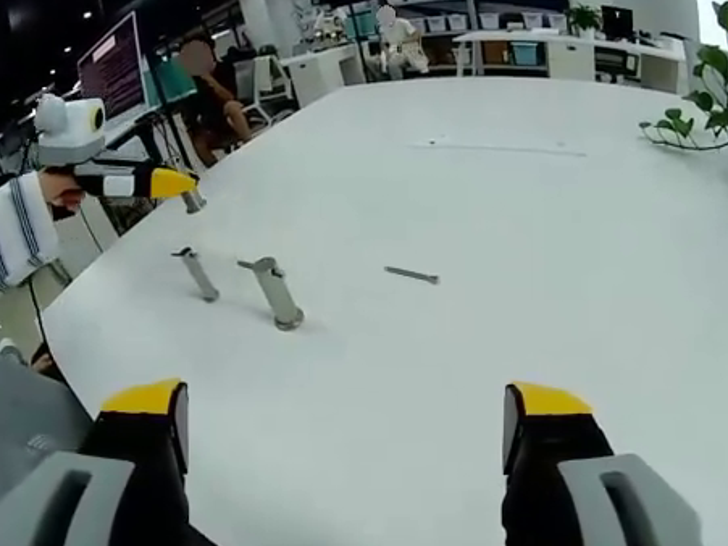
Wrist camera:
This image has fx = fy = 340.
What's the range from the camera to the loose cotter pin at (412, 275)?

Estimated at 31 cm.

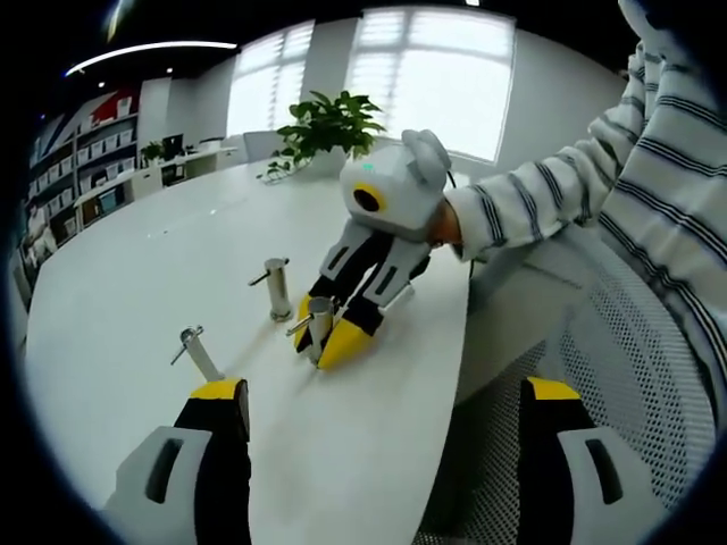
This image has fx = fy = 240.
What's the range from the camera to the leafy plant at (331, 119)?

Estimated at 76 cm.

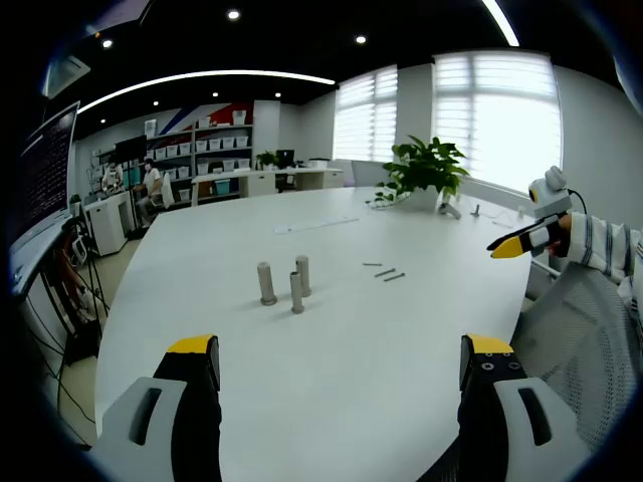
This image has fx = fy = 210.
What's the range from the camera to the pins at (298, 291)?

Estimated at 28 cm.

